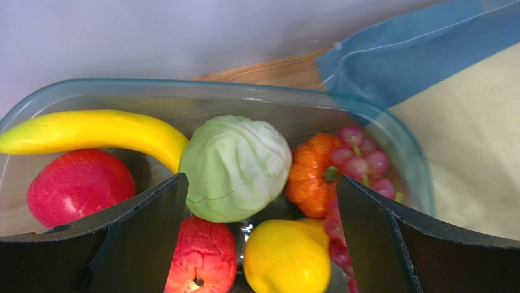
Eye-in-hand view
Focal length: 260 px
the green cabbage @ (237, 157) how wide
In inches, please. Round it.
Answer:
3 inches
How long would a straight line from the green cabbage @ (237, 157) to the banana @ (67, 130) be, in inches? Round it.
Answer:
6 inches
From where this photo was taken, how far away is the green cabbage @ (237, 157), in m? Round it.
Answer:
0.19 meters
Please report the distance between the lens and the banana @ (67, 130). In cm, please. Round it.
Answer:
21 centimeters
